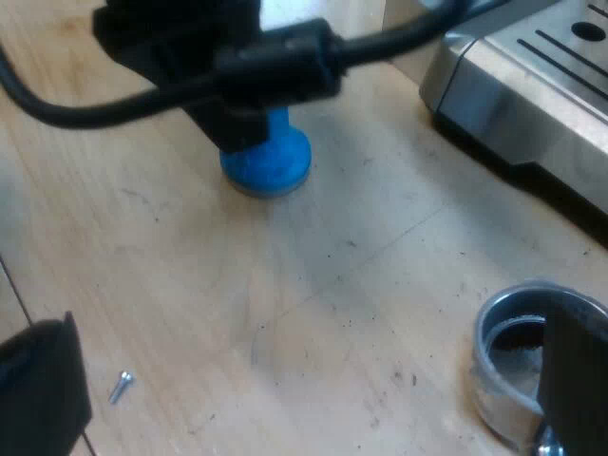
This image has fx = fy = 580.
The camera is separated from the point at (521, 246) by 12 inches.
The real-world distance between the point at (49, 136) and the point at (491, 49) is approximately 10 inches.
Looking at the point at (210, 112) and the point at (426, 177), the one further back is the point at (426, 177).
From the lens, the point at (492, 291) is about 11 inches away.
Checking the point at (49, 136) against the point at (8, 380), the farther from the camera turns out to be the point at (49, 136).
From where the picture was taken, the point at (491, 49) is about 12 inches away.
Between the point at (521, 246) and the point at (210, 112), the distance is 7 inches.
